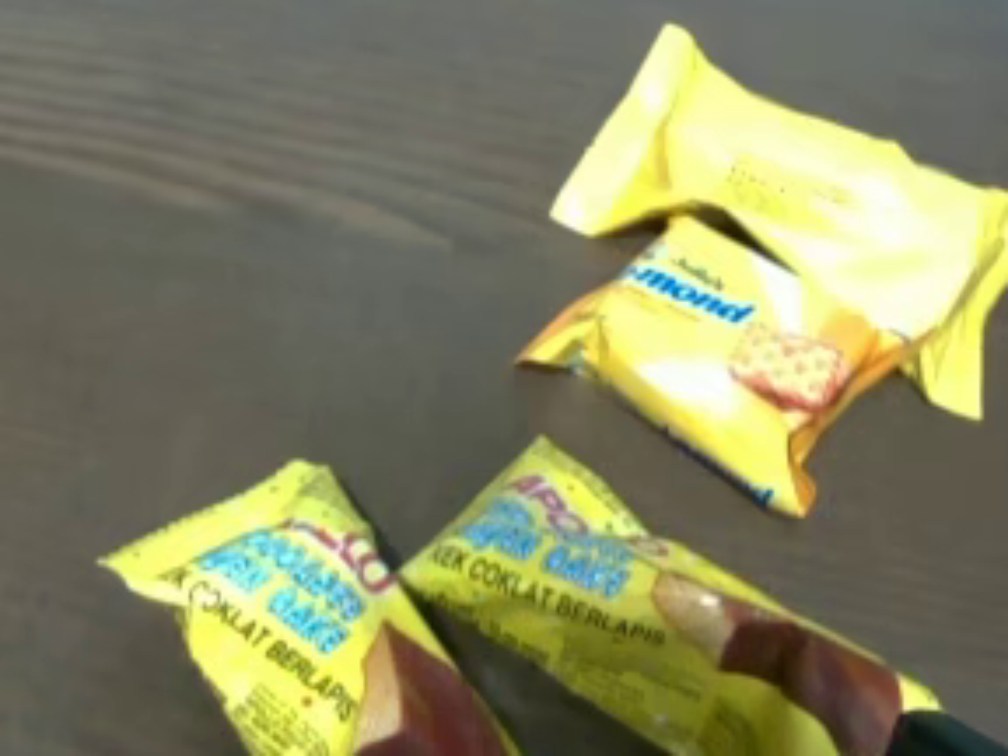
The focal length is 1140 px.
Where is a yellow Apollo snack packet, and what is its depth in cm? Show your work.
Pixel: (911, 239)
Edge pixels: (603, 127), (994, 298)
Span in pixels = sqrt((994 - 603)^2 + (298 - 127)^2) = 427 px
Real span ≈ 10.9 cm
Depth = focal length * real span / span in pixels = 1140 * 10.9 / 427 = 29.1 cm
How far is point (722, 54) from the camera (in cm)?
38.2
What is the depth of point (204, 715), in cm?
22.5
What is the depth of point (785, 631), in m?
0.203
